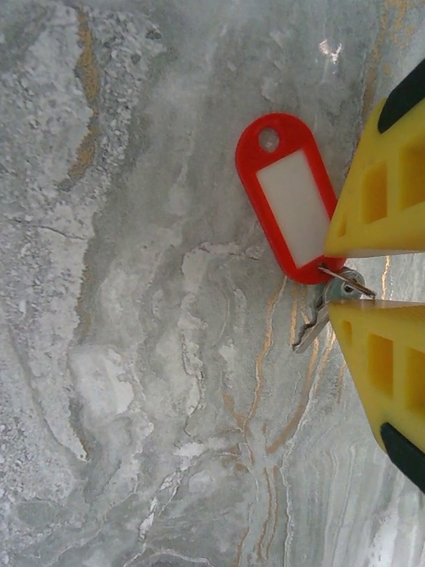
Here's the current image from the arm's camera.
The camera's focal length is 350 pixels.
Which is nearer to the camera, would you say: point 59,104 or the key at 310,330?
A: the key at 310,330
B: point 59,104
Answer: B
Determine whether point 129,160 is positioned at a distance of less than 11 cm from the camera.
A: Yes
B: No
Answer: A
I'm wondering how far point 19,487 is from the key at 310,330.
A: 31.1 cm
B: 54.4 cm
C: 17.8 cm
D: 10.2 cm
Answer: D
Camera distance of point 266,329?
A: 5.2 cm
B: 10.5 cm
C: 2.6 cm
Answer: B
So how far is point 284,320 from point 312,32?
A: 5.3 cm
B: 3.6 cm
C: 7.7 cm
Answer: C
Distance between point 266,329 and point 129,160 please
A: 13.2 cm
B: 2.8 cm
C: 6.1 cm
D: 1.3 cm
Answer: C
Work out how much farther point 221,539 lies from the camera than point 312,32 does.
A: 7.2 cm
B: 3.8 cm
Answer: B
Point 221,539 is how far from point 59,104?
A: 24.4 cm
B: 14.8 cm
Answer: B
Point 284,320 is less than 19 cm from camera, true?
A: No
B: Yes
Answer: B
